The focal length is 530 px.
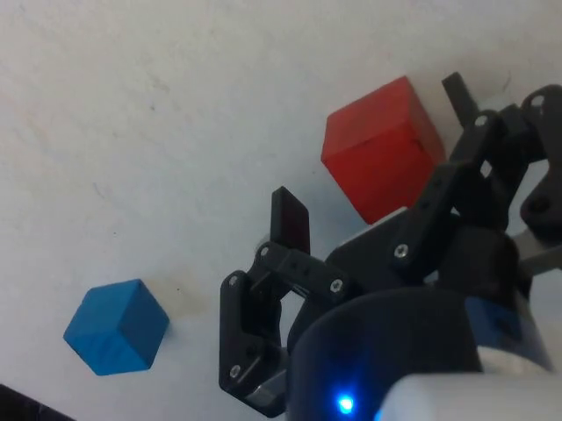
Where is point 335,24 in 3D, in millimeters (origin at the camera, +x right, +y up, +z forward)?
(27, 100, 275)

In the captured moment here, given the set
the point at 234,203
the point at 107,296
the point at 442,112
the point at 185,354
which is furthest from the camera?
the point at 185,354

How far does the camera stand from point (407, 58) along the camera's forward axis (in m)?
0.281

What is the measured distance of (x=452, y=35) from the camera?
0.888ft

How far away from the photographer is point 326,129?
29.3 cm

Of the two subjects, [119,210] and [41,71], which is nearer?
[41,71]

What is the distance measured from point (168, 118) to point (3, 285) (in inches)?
9.12

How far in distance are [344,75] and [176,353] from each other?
11.63 inches

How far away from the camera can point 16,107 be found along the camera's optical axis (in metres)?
0.332

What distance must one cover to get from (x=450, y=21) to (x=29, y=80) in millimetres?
239

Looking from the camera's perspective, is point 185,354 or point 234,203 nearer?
point 234,203

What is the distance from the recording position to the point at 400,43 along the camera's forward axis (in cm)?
27.6

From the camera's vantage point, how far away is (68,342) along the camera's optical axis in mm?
395

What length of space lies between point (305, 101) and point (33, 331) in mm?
337

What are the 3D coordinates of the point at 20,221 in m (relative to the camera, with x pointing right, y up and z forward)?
(-0.192, -0.001, 0.394)

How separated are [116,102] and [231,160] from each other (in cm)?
7.6

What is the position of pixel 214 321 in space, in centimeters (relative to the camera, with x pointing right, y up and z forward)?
(-5.6, -8.3, 43.7)

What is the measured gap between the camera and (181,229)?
378 mm

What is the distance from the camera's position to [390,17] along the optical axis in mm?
269

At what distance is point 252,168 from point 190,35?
8.8 centimetres

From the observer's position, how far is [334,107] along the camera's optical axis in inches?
11.93

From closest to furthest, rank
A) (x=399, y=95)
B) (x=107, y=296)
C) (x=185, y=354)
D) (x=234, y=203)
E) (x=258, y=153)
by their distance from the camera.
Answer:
(x=399, y=95) → (x=258, y=153) → (x=234, y=203) → (x=107, y=296) → (x=185, y=354)
